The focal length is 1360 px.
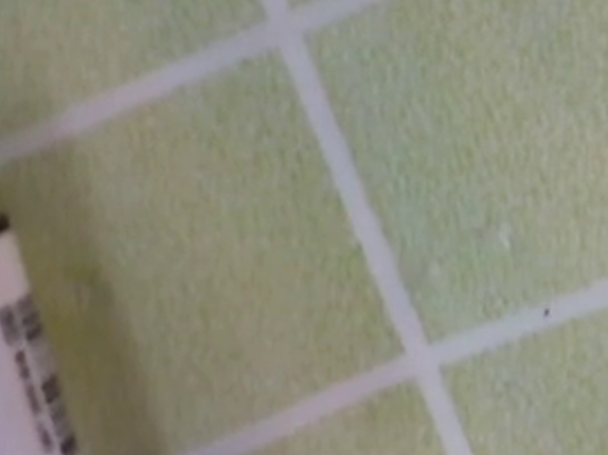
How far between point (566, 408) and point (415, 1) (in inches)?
1.86

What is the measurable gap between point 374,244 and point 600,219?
0.024 metres

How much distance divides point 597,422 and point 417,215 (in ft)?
0.100

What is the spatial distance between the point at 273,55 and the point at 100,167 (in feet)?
0.072

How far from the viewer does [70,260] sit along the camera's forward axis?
5.73 inches

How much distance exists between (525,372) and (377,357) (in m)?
0.016

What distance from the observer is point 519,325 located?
14.9cm

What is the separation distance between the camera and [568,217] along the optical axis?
5.79 inches

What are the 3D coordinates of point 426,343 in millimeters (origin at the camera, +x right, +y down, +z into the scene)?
(13, 13, 149)

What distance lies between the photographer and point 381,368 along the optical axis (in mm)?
149

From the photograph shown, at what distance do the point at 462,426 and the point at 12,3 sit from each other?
0.066 metres

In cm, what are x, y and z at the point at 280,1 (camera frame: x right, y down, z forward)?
(-0.2, -2.3, 14.1)

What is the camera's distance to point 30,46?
14.1cm

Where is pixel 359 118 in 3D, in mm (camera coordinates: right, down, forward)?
(6, -11, 144)

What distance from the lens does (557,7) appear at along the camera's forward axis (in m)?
0.143

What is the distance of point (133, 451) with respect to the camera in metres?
0.150

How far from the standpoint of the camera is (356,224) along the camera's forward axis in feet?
0.479

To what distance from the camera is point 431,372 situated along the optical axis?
0.150m
